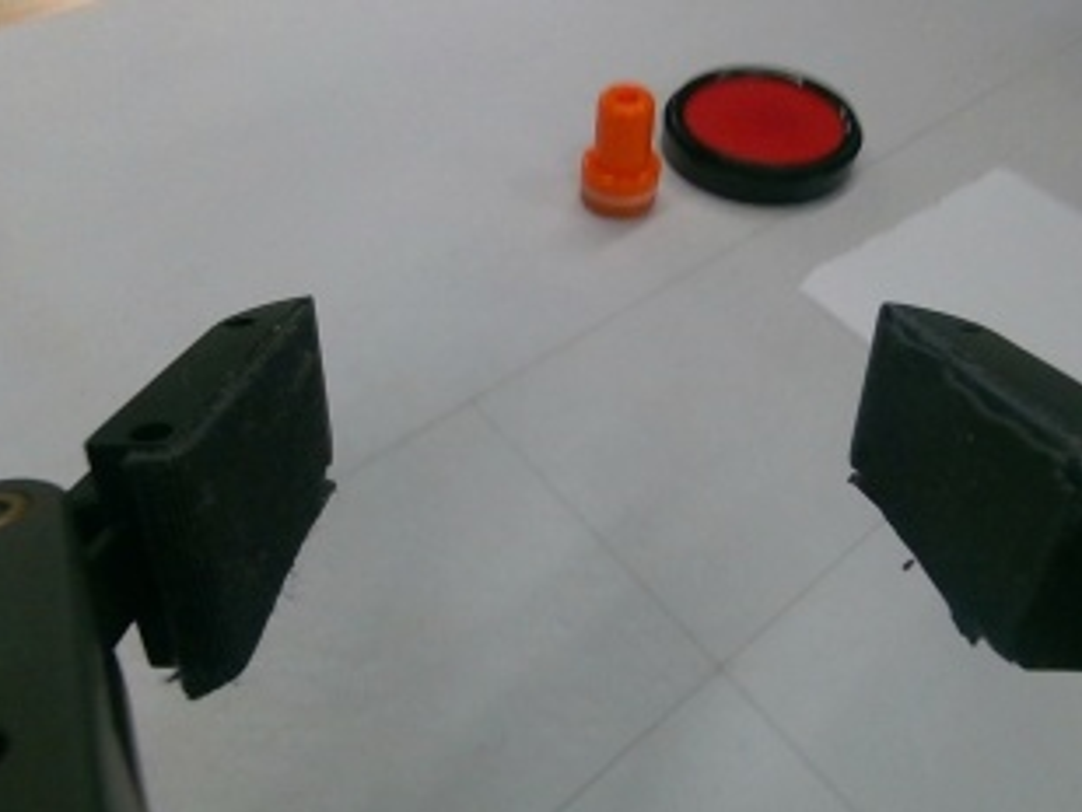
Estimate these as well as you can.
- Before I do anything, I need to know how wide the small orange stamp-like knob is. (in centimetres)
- 2.0 cm.
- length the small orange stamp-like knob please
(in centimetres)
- 3.9 cm.
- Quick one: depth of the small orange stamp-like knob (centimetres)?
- 23.9 cm.
